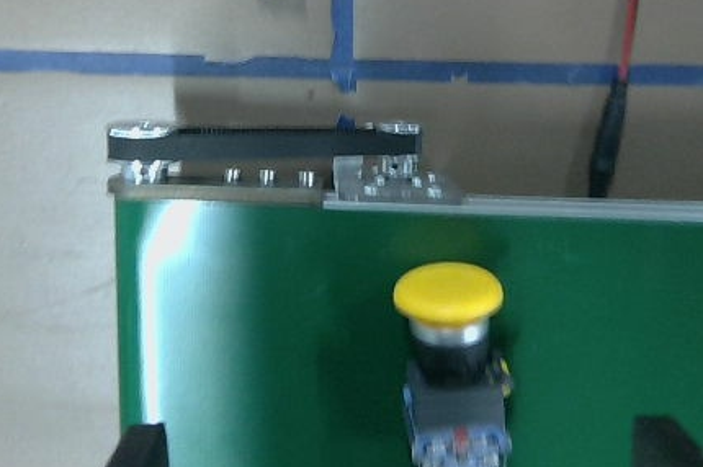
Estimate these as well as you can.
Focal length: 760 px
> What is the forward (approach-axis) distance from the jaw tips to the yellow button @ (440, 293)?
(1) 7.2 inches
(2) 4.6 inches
(2) 4.6 inches
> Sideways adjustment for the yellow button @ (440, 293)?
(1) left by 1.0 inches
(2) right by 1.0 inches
(2) right by 1.0 inches
